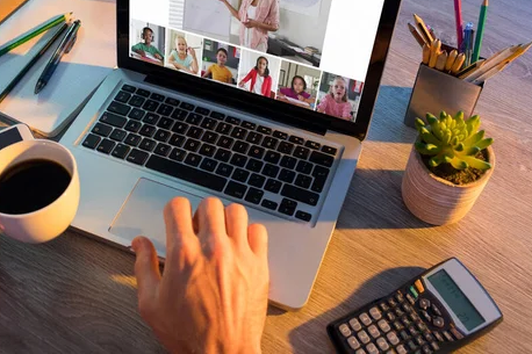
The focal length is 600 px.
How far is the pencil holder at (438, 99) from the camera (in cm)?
88.8
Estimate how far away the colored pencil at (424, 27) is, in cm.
87.9
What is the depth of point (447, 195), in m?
0.799
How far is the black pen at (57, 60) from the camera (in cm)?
101.4
